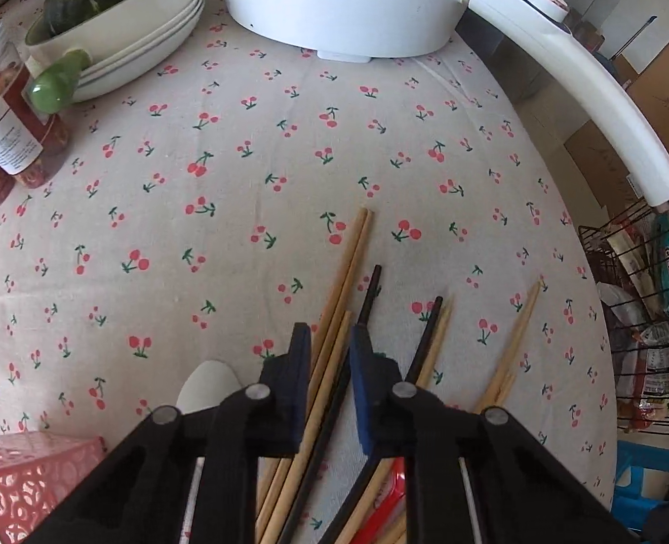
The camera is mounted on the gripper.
* **depth at the white spoon at (210,384):** 12.7 cm
* **depth at pixel (71,313):** 12.3 cm
* **depth at pixel (293,283):** 14.9 cm
* **depth at the cherry-print tablecloth at (244,169):** 15.9 cm
* **depth at pixel (185,227):** 14.6 cm
* **depth at pixel (362,401):** 8.0 cm
* **depth to pixel (128,400):** 12.0 cm
